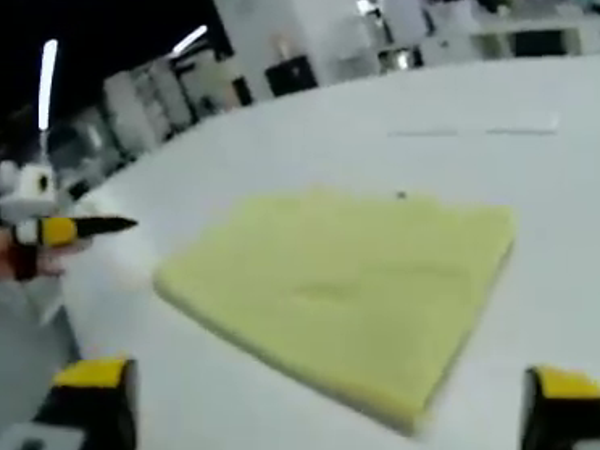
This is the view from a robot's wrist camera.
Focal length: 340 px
[request] Looking at this photo, would you say the pale yellow garment at x=349, y=291 is nearer to the camera than the spot at pixel x=410, y=389? (yes/no)
[reply] No
[request] depth of the spot at pixel x=184, y=336
[reply] 0.308 m
[request] Does the spot at pixel x=315, y=37 lie farther from the camera than the spot at pixel x=516, y=125? (yes/no)
[reply] Yes
[request] What distance is the spot at pixel x=508, y=260 from the camera at?
[reply] 0.231 m
[request] Depth estimate for the spot at pixel x=541, y=215, please.
[reply] 0.255 m
[request] How far away from the viewer does the spot at pixel x=205, y=257 sit?
[reply] 0.420 m
